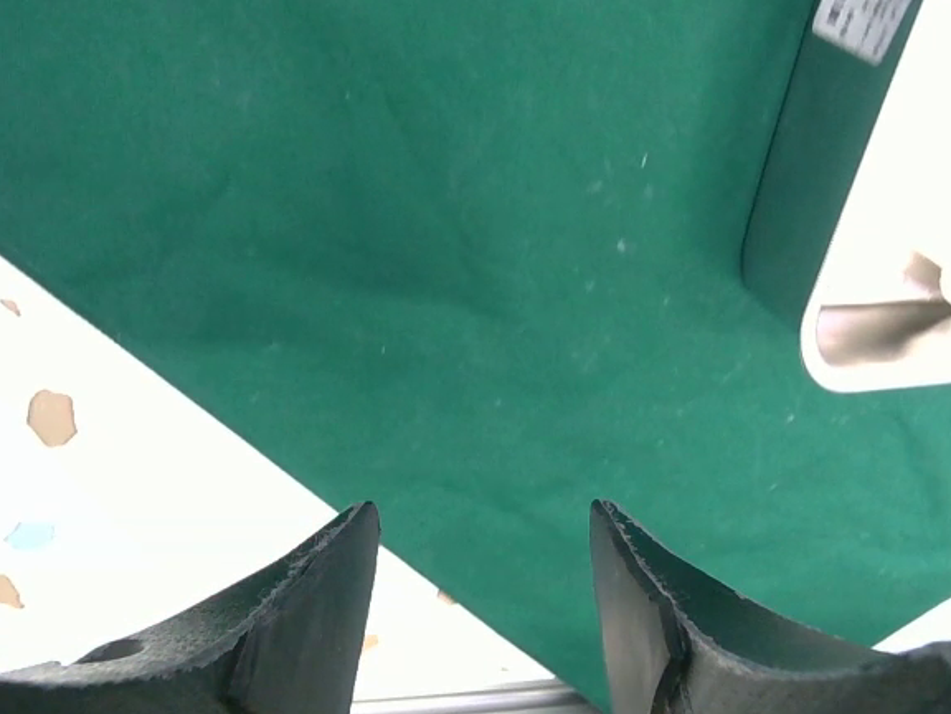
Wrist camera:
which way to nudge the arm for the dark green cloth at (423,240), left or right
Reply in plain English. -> For alignment with the dark green cloth, the direction of travel is left.
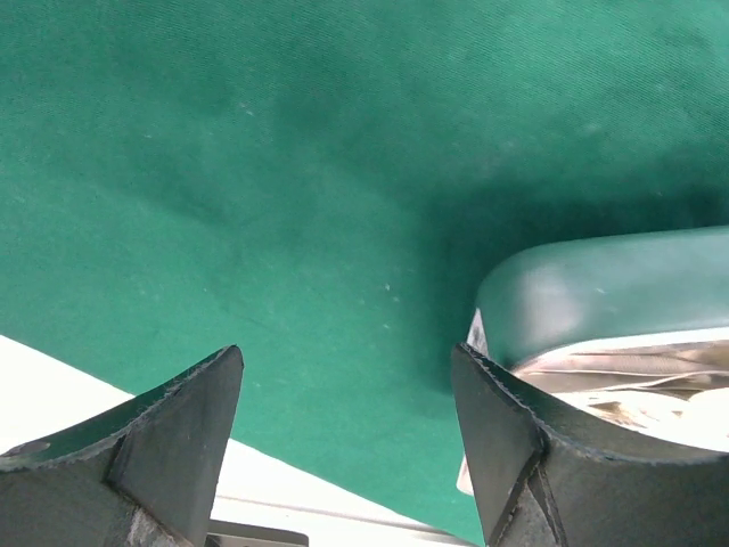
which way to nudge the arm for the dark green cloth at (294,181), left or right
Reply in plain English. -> For alignment with the dark green cloth, the direction of travel is left.
